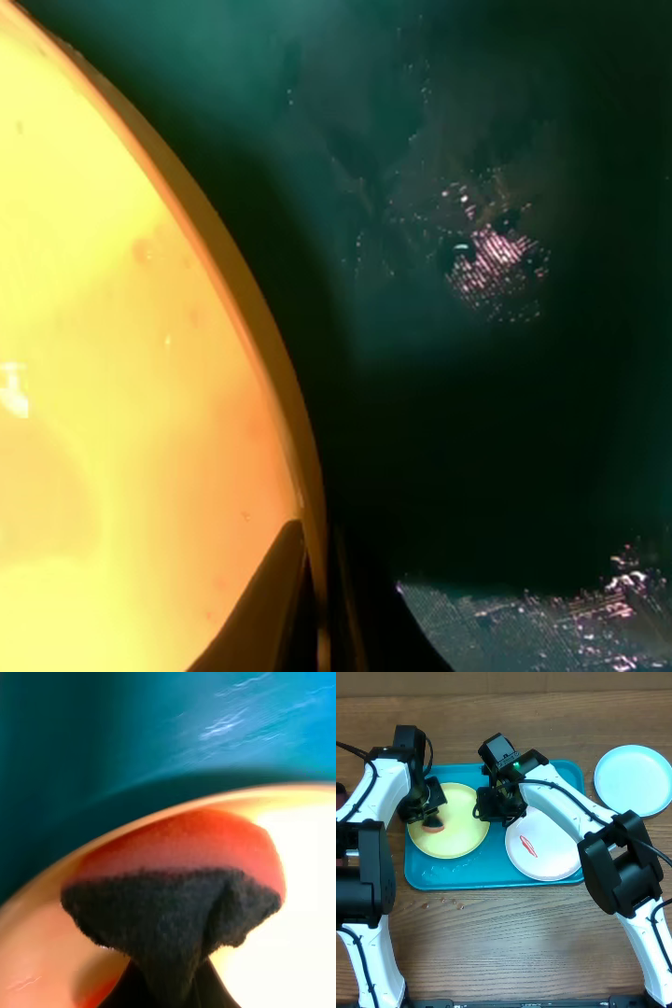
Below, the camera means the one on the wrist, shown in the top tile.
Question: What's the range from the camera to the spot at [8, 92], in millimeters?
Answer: about 91 millimeters

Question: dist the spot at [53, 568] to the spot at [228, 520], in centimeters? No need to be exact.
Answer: about 5 centimeters

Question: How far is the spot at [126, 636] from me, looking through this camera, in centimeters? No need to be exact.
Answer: about 12 centimeters

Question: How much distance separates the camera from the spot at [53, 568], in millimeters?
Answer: about 118 millimeters

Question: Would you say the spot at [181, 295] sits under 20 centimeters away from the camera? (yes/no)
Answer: yes

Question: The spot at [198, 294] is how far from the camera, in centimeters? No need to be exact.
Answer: about 9 centimeters

